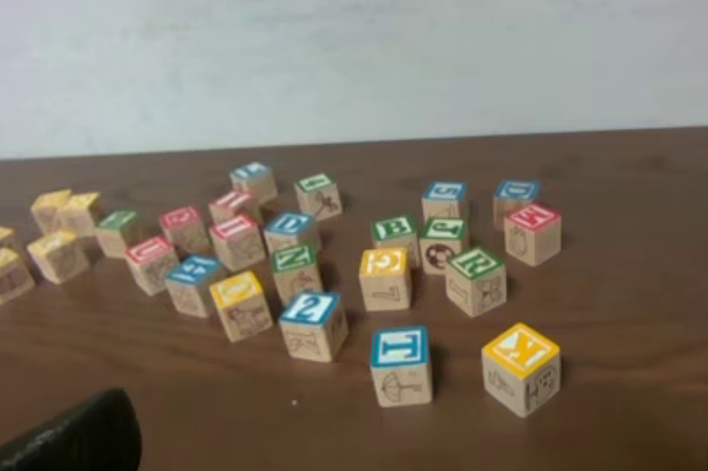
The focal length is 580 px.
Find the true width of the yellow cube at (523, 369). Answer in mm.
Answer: 45 millimeters
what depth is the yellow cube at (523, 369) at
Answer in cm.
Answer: 28.6 centimeters
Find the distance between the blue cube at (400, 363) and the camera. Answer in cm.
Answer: 29.8 centimeters
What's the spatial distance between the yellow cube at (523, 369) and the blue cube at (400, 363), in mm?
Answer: 62 millimeters
